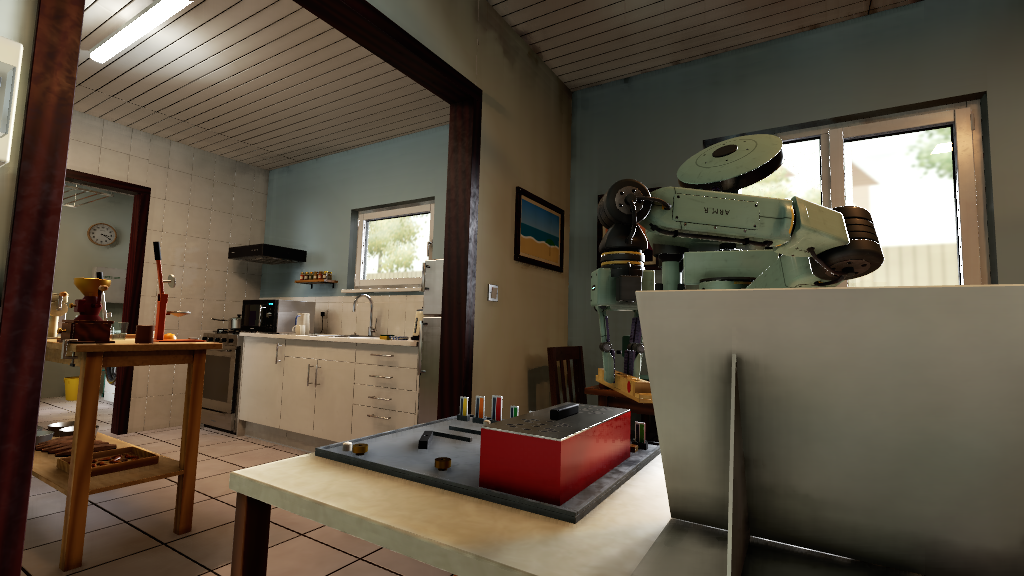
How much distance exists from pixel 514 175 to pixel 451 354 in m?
1.074

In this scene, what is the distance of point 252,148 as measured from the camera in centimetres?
460.5

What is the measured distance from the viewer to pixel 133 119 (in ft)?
13.156

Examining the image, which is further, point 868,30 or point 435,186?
point 435,186

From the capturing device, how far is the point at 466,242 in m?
2.234

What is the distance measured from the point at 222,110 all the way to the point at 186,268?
166.2 cm

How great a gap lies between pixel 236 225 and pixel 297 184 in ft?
2.530

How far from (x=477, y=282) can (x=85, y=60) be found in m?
3.146

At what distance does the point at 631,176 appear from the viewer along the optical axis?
10.000 feet

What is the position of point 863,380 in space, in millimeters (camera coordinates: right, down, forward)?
(295, 78, 394)

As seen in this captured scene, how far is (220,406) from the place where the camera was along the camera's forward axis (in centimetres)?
420.5

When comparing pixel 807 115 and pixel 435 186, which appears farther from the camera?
pixel 435 186

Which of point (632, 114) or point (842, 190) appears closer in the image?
point (842, 190)

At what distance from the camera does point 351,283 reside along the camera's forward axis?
4.459m

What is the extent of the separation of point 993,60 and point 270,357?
16.079 feet

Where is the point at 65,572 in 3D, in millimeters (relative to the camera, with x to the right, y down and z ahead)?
(-1770, 1128, 1859)

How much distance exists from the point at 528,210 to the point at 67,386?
249.67 inches

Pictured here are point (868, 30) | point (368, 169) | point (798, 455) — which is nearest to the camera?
point (798, 455)

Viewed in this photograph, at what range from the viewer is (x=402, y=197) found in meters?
4.128

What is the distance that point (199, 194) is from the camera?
4648 mm

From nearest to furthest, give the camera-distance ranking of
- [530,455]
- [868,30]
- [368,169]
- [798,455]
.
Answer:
1. [798,455]
2. [530,455]
3. [868,30]
4. [368,169]

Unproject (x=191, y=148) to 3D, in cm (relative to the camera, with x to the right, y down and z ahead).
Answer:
(-314.1, -136.7, 459.6)

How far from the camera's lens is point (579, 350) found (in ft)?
9.351
